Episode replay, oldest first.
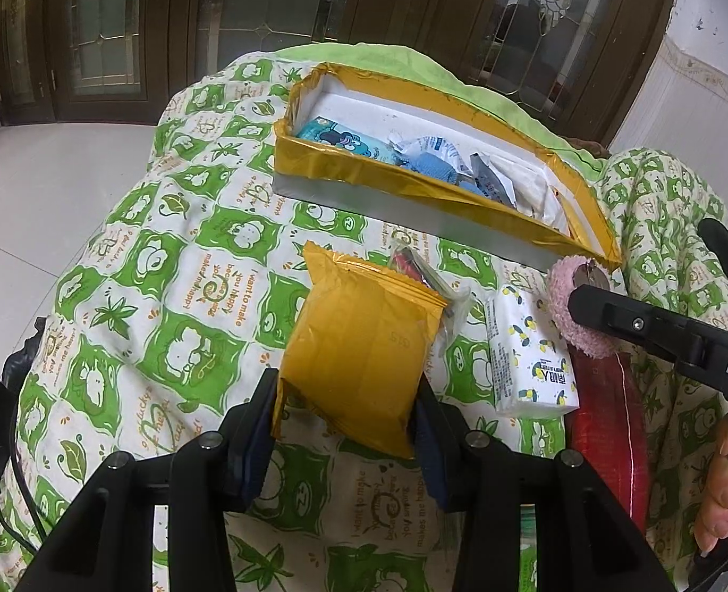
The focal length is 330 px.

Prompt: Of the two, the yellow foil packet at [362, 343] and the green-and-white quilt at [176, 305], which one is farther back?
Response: green-and-white quilt

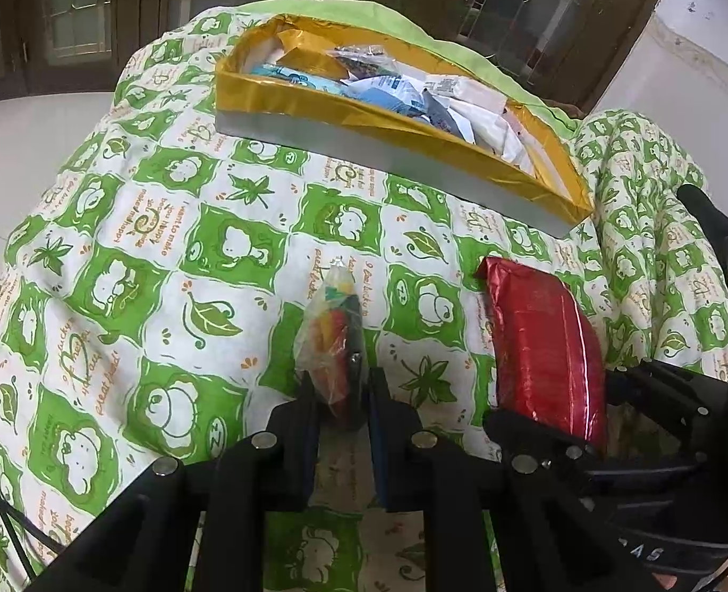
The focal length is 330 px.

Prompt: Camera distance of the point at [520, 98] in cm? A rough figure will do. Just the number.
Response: 37

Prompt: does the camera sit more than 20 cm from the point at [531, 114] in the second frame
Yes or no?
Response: yes

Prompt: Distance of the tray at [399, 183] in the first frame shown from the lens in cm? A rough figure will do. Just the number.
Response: 18

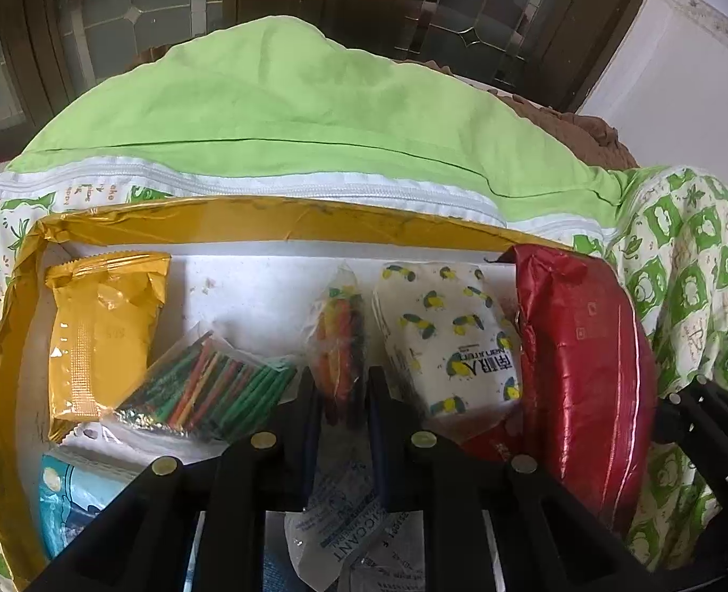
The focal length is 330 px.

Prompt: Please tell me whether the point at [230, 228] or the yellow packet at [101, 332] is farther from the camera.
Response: point at [230, 228]

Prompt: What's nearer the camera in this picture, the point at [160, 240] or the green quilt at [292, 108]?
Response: point at [160, 240]

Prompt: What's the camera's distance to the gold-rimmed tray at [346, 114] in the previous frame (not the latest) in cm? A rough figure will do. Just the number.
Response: 16

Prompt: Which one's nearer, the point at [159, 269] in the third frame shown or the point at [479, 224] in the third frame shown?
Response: point at [159, 269] in the third frame shown

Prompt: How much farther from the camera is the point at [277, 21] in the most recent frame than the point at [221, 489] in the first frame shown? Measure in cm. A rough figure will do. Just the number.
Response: 12

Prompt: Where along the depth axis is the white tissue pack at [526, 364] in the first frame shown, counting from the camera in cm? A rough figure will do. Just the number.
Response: 15

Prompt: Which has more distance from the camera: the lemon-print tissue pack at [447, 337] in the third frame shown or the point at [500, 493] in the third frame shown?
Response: lemon-print tissue pack at [447, 337] in the third frame shown

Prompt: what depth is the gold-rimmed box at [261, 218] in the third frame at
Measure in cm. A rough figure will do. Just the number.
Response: 12

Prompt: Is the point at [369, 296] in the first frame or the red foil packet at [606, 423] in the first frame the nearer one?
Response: point at [369, 296] in the first frame

